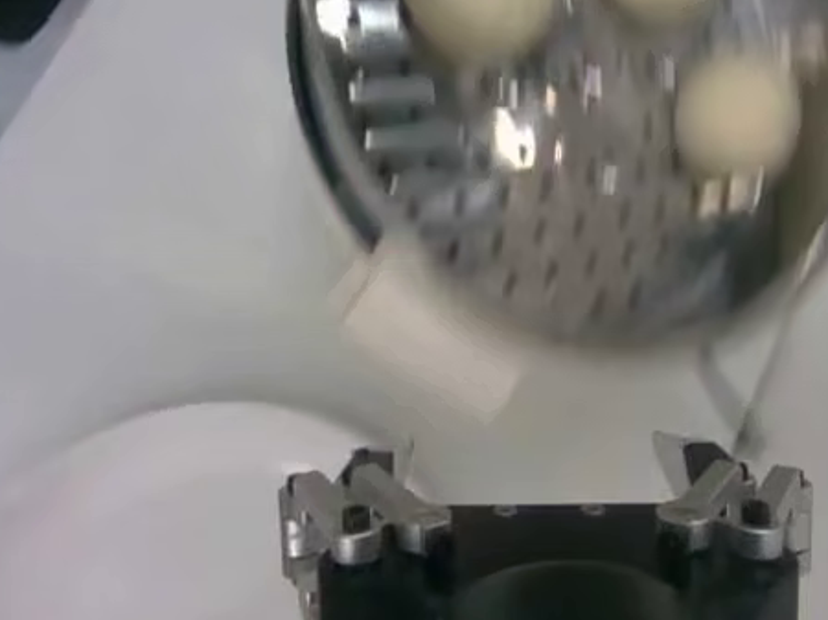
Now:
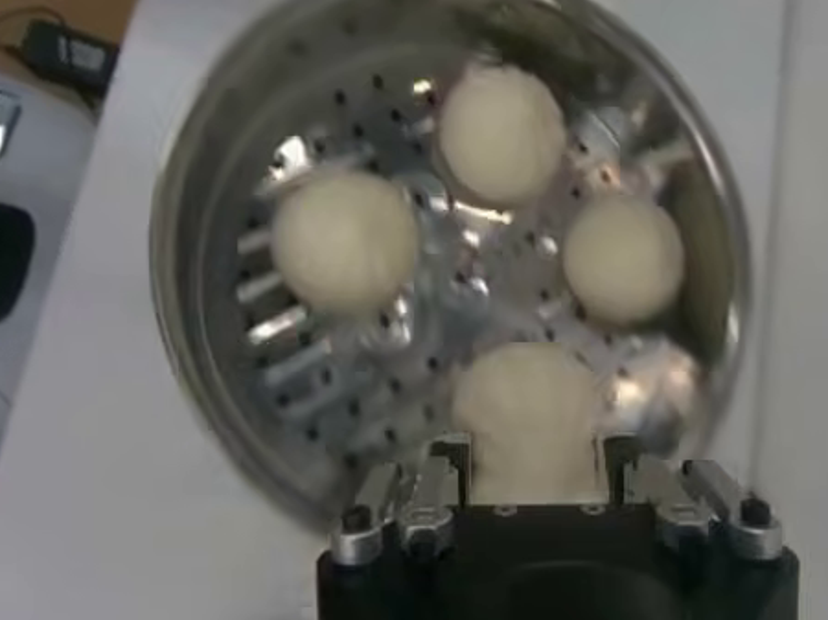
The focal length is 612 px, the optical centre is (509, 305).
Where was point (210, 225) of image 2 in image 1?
out of view
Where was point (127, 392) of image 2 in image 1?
[171, 104]
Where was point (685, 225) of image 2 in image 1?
[810, 103]
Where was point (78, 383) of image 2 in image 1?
[122, 75]
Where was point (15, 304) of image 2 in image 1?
[39, 29]
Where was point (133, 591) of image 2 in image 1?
[120, 305]
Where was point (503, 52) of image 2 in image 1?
out of view
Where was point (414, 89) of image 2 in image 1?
out of view
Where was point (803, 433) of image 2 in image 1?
[810, 387]
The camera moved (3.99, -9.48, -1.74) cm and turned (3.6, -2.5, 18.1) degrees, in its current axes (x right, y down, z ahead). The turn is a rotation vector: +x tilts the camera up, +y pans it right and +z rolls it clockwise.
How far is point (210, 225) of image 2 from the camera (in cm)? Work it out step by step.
Match in image 1: out of view, so can't triangulate
Depth by eye: about 31.4 cm
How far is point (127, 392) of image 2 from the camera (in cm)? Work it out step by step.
Match in image 1: (171, 104)
Lens distortion: small
Without the rotation = (171, 104) rotated by (-3.6, 2.5, -18.1) degrees = (171, 255)
Disparity in y = 255 - 392 = -137 px
Pixels from centre = 255 - 305 = -50 px
Depth = (focal length * move down - pixels from centre * move ahead) / disparity = (612 * (-9.48) - (-50) * (-1.74)) / (-137) = (-5801.76 - 87) / (-137) = -5888.76 / (-137) = 43.0 cm
